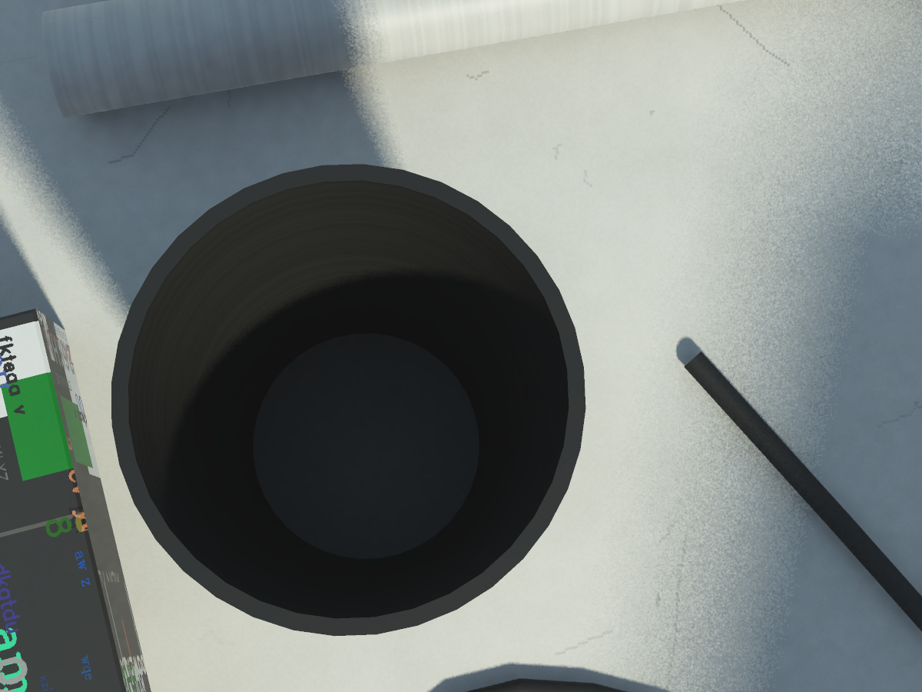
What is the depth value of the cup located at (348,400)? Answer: 42.9 cm
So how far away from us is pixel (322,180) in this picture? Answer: 33.0 cm
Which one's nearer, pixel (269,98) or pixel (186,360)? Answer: Pixel (186,360)
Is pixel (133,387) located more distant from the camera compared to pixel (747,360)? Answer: No
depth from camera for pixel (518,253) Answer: 32.9 cm
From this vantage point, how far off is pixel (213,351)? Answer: 37.4 cm
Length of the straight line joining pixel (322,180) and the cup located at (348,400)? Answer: 10.8 cm
